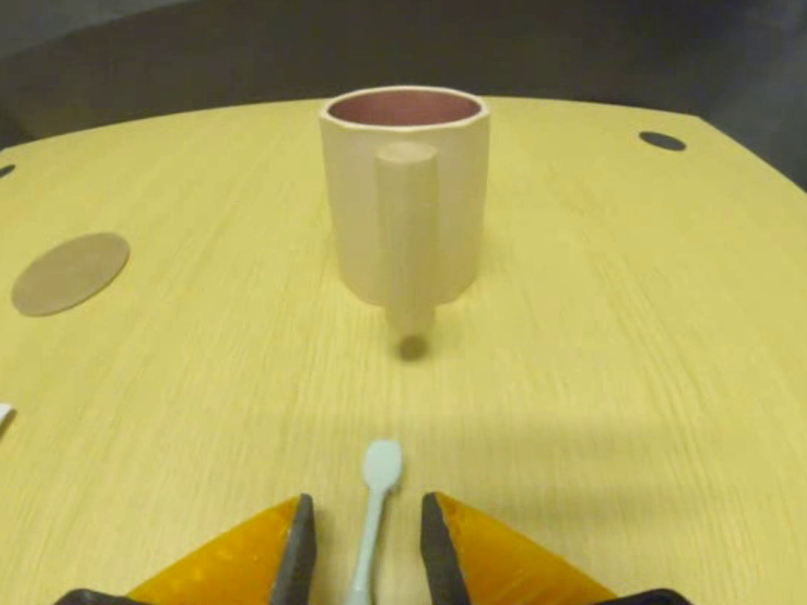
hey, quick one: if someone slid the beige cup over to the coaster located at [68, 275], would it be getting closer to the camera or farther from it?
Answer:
Farther
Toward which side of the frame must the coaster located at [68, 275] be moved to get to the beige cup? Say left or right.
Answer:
Right
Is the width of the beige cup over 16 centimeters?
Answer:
Nope
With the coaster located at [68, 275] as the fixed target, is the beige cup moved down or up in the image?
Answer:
Down
